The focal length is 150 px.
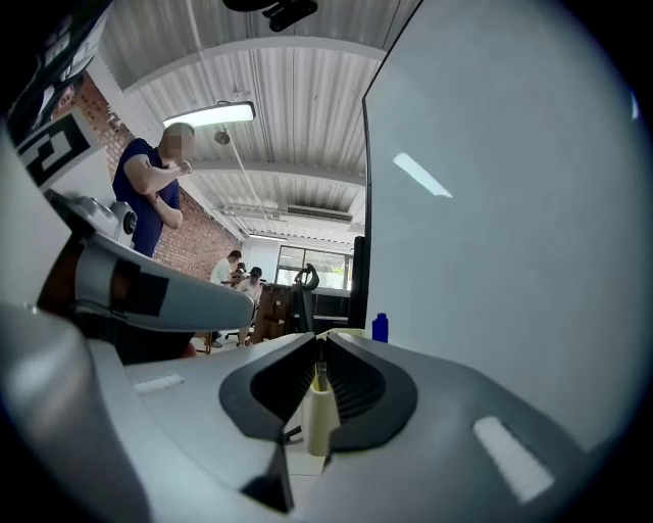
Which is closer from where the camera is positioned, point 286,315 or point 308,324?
point 308,324

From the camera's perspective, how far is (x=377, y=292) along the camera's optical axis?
0.23 meters

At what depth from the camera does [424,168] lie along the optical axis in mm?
164

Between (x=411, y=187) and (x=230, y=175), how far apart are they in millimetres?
3282

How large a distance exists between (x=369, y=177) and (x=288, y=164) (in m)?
2.35

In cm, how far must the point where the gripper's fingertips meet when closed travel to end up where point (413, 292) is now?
12.1

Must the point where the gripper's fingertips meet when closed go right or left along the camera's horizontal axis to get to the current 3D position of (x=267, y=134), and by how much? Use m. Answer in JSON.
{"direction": "left", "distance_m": 0.781}

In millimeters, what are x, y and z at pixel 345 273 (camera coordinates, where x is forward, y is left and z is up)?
(4395, -529, -433)

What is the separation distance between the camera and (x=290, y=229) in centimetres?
399.1

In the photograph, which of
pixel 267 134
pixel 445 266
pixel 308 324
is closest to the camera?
pixel 445 266

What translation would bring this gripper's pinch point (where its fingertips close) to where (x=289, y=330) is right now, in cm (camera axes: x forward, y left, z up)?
(128.6, 35.7, -64.6)

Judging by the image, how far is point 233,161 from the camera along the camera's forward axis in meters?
2.06

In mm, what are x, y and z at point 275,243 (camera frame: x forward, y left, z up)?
(4221, 1436, 410)

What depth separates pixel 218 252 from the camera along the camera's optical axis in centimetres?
354.9

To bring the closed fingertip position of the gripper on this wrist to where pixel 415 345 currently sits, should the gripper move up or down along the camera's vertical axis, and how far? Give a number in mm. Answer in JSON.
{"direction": "down", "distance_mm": 41}

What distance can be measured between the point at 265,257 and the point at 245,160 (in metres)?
2.59

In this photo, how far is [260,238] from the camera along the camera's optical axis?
164.33 inches

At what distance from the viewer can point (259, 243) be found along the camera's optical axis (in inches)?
163.42

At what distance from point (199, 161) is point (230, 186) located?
32.04 inches

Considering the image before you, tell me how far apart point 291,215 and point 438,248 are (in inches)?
124.47

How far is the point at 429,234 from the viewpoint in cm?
15.3

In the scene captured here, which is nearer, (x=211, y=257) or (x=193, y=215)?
(x=193, y=215)

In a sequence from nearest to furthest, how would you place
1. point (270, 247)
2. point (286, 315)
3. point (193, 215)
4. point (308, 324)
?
point (308, 324) → point (286, 315) → point (193, 215) → point (270, 247)

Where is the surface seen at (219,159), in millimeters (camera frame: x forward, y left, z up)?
(2042, 1809, 1661)

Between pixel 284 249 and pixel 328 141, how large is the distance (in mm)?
3047

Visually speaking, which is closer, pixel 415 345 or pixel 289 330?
pixel 415 345

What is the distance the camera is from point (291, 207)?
9.916 ft
